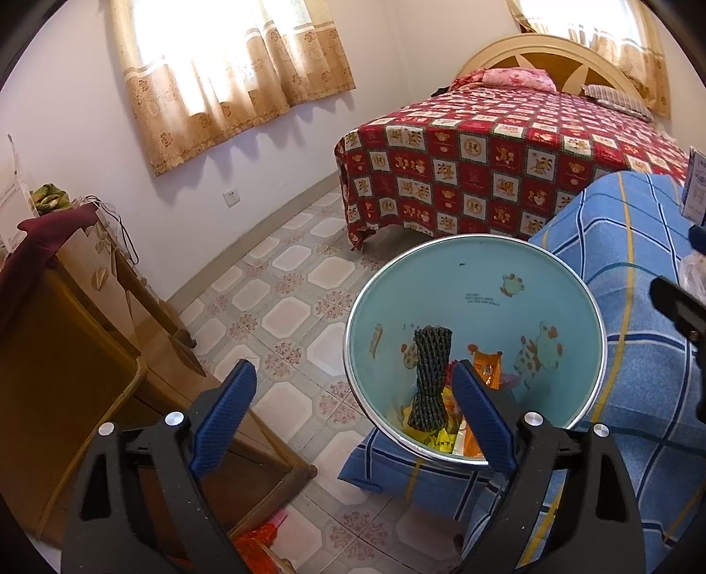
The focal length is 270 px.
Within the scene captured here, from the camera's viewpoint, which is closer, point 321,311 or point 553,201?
point 553,201

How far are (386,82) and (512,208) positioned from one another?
210.3cm

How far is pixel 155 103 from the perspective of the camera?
30.99 inches

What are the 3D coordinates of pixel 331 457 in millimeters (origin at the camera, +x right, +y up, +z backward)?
(-62, -476, -670)

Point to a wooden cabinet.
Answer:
(66, 345)

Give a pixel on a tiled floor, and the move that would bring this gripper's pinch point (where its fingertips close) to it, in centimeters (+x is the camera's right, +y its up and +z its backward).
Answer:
[287, 287], offset (-31.0, 4.8, -112.4)

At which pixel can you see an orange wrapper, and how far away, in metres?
[488,367], 0.313 metres

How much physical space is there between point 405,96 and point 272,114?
1644mm

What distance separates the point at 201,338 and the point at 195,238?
0.565m

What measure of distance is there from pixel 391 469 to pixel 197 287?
146.5cm

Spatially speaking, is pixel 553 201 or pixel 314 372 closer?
pixel 553 201

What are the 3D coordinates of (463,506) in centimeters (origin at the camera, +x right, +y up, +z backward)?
(14.4, -28.1, -24.8)

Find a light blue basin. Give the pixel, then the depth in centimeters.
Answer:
(477, 283), 29.3 centimeters

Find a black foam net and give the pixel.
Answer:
(430, 375)

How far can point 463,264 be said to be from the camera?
0.928ft

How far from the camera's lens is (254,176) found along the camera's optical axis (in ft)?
4.800

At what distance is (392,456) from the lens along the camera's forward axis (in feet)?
1.079

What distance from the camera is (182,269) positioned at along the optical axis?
1.305 metres

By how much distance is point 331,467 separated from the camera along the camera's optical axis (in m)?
0.646

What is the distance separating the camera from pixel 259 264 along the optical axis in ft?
4.795

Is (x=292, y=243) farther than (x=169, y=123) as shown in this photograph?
Yes

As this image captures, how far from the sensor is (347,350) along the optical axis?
0.204 m
